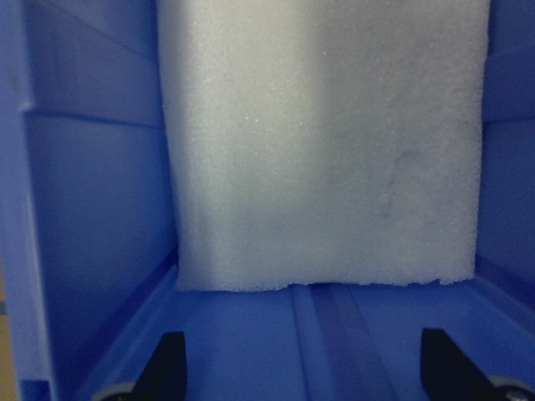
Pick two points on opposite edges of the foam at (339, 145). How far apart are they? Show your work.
Real size ≈ 16.4 cm
Edges: (170, 145), (481, 145)
Size in the image = 481 − 170 = 311 px
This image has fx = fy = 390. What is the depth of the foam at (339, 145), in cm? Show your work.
Depth = focal length × real size ÷ size in the image = 390 × 16.4 ÷ 311 = 20.6 cm
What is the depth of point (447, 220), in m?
0.211
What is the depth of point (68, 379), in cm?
11.7
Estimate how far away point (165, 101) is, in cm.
20.1
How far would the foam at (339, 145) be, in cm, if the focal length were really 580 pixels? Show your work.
Depth = focal length × real size ÷ size in the image = 580 × 16.4 ÷ 311 = 30.6 cm
